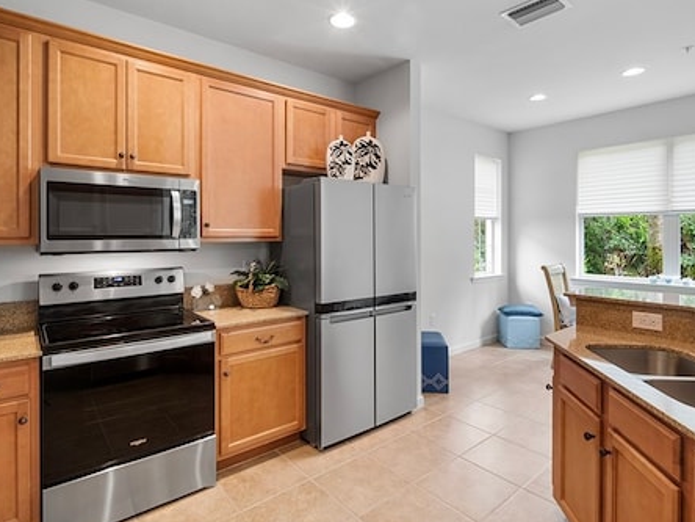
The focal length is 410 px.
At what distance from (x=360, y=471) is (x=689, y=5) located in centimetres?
352

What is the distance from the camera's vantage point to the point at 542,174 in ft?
17.4

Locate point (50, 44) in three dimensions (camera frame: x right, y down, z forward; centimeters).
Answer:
(-152, -111, 208)

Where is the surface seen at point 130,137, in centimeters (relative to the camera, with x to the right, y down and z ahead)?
(-124, -71, 233)

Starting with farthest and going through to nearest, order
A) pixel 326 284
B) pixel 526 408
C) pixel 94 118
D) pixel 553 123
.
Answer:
pixel 553 123 → pixel 526 408 → pixel 326 284 → pixel 94 118

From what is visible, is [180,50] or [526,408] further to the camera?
[526,408]

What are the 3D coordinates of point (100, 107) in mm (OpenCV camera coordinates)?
(-1355, -849, 2243)

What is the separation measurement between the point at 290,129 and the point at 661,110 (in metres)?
4.03

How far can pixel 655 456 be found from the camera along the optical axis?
4.19ft

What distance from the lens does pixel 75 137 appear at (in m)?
2.18

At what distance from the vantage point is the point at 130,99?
2.32m

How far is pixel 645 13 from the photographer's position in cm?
253

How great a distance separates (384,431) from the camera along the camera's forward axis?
3.08 m

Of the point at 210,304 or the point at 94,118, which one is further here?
the point at 210,304

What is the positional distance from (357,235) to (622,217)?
365 cm

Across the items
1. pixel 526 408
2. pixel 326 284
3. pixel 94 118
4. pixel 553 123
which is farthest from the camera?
pixel 553 123

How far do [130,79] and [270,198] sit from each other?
1.08m

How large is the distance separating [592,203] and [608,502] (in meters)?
4.20

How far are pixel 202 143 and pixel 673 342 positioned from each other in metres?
2.78

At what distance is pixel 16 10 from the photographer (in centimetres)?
221

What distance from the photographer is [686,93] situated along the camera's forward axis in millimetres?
3996

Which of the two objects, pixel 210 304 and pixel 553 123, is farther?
pixel 553 123

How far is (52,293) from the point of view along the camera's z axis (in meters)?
2.29
